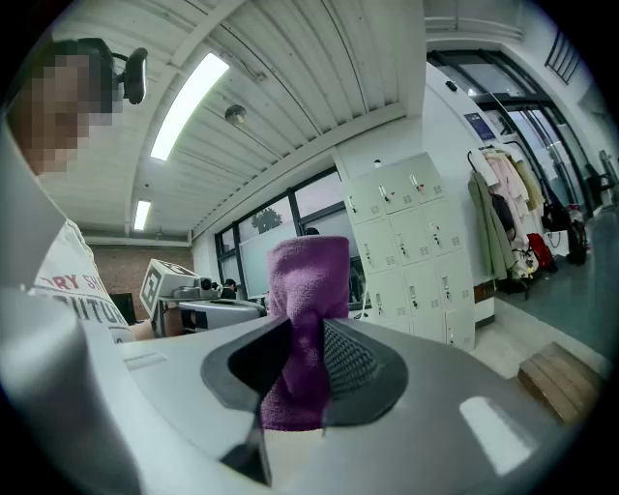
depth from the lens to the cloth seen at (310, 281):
4in
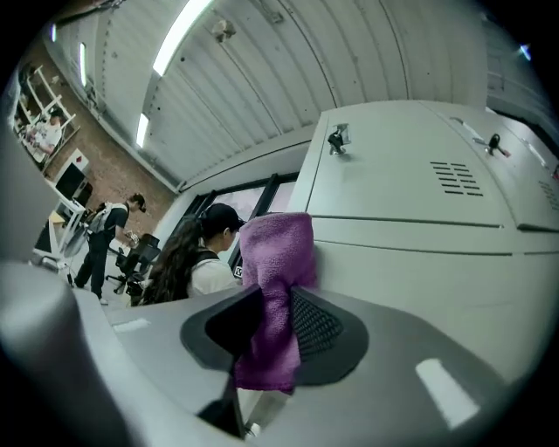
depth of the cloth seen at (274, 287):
4in
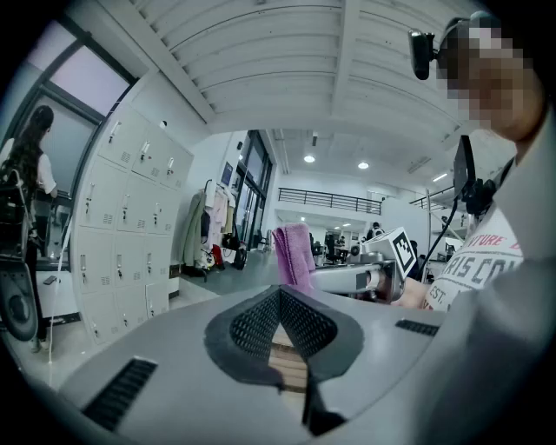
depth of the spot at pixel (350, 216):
230in
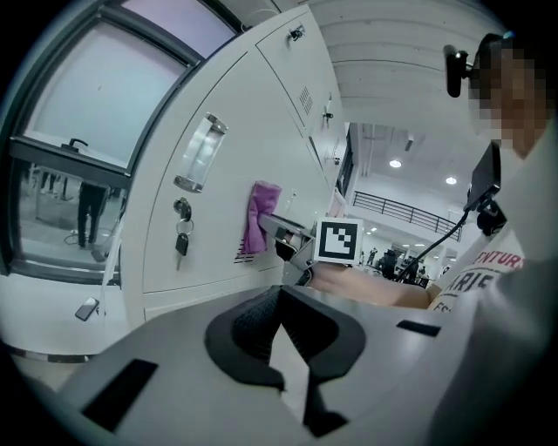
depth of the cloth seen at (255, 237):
10in
